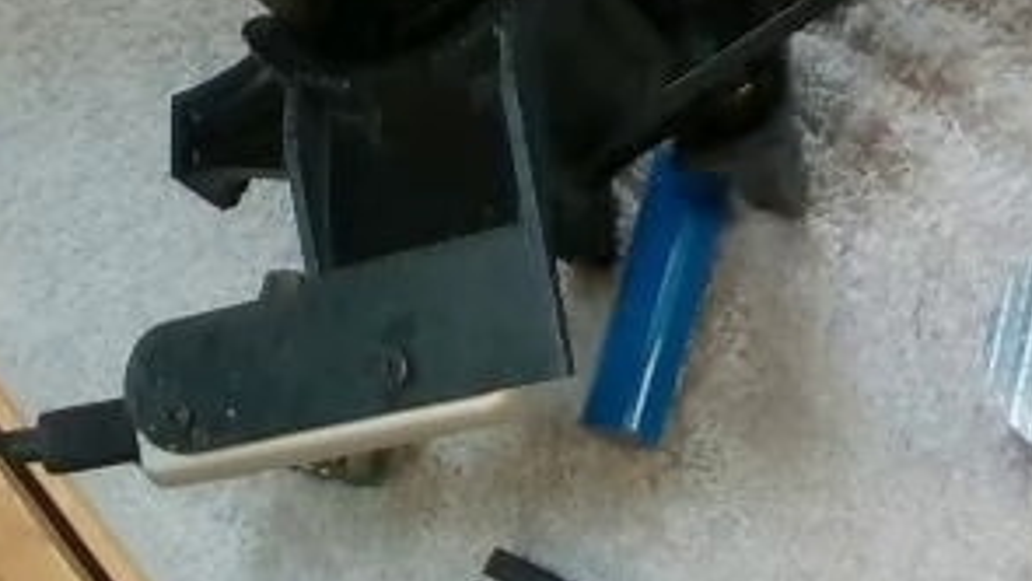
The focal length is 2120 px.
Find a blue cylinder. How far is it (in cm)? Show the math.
Pixel: (683, 215)
Edge pixels: (621, 440), (695, 174)
Apparent size = √((695 − 621)² + (440 − 174)²) = 276 px
Physical size ≈ 6.1 cm
Distance = focal length × physical size / apparent size = 2120 × 6.1 / 276 = 46.9 cm
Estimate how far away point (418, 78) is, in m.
0.359
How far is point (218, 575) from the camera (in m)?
0.515
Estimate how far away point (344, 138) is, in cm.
36.7
